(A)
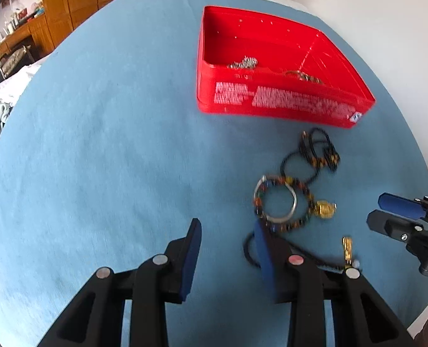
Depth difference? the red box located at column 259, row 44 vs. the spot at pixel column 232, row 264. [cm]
The red box located at column 259, row 44 is farther by 16.2 cm.
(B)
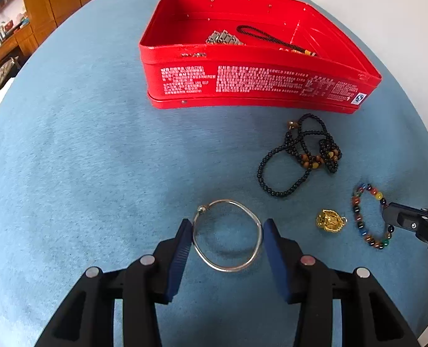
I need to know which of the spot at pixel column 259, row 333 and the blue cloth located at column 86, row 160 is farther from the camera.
the blue cloth located at column 86, row 160
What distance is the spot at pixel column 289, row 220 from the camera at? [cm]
Close to 13.3 cm.
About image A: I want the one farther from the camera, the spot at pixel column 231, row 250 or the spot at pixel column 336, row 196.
The spot at pixel column 336, row 196, I'd say.
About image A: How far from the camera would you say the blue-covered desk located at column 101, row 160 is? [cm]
Close to 17.5 cm.
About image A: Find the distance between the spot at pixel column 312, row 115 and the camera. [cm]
The spot at pixel column 312, row 115 sits about 21.7 cm away.
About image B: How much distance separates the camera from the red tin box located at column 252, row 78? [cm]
14.3 cm or so.
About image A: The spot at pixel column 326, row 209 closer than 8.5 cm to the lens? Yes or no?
no
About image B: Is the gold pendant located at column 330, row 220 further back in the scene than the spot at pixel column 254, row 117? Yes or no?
no
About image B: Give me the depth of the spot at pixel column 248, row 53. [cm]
Roughly 11.8 cm.
